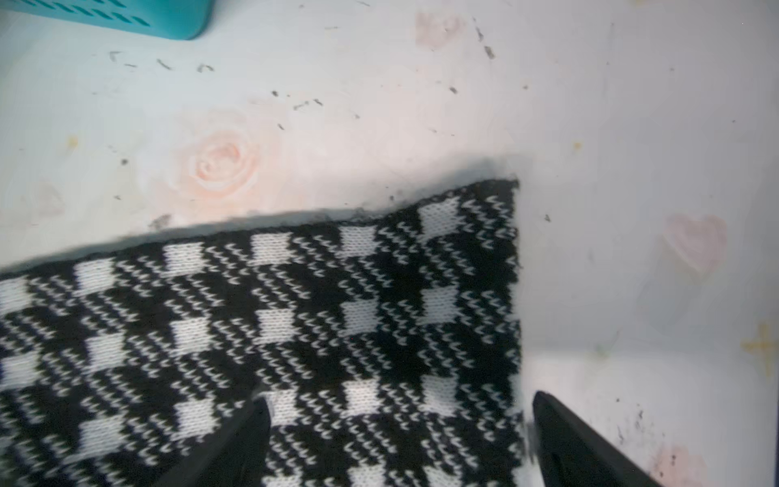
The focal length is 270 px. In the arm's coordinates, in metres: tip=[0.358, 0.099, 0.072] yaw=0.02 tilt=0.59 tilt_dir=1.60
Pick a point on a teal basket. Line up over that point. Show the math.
Teal basket: at (171, 19)
Where the gripper would land: (392, 365)
Offset right in the image ≈ -0.118 m
Offset up in the image ≈ 0.167 m
Image right, in the arm's axes = (cos(yaw), sin(yaw)) = (cos(0.02), sin(0.02)) = (1.000, 0.020)
Image up, in the arm's axes = (-sin(yaw), cos(yaw)) = (-0.020, 1.000)
Move = offset right × image right + offset up × image up = -0.118 × (1.000, 0.020) + 0.167 × (-0.020, 1.000) = (-0.121, 0.165) m
Target = tip + move = (0.358, 0.099) + (-0.121, 0.165) = (0.237, 0.264) m
Length of the move = √((-0.121)² + 0.165²) = 0.205 m
Already lined up (within 0.02 m)? 0.205 ≥ 0.02, so no
